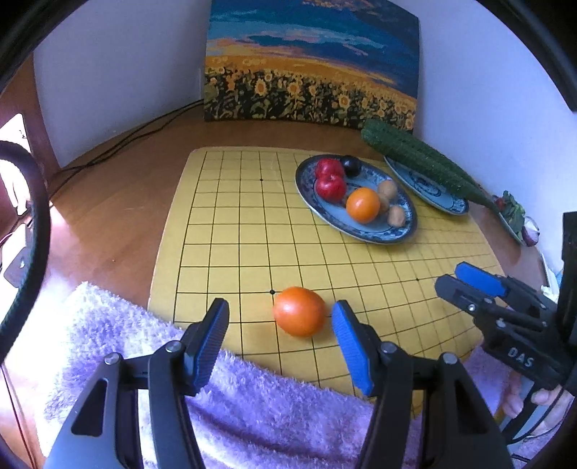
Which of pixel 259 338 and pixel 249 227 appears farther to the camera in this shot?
pixel 249 227

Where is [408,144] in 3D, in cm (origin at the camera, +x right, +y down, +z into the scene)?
(21.6, -16.9, 29.3)

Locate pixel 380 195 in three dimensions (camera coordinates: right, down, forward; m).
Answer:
(0.106, -0.052, 0.209)

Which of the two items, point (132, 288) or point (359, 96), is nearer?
point (132, 288)

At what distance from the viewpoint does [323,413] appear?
4.02 inches

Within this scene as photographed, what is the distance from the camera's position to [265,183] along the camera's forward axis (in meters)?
0.235

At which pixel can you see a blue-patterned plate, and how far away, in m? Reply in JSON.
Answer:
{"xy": [360, 235], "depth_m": 0.194}

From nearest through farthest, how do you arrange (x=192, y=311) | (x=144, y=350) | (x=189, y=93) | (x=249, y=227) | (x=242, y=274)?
1. (x=144, y=350)
2. (x=192, y=311)
3. (x=242, y=274)
4. (x=249, y=227)
5. (x=189, y=93)

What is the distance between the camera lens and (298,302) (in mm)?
128

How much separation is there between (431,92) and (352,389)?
674 millimetres

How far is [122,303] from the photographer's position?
118 millimetres

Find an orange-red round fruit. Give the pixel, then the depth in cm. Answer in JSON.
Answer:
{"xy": [299, 311], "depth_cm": 12.6}

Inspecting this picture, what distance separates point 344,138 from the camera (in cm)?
36.2

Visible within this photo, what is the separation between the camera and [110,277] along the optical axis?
143mm

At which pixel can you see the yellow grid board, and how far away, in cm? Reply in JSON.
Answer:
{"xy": [252, 235], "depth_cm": 18.8}

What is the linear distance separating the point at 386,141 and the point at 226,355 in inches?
12.71

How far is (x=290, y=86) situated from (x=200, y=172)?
0.856ft

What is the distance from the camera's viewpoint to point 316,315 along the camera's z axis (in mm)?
128

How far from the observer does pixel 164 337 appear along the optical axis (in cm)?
11.5

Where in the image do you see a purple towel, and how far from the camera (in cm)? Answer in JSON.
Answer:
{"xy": [252, 397], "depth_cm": 10.4}

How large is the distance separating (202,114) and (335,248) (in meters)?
0.372
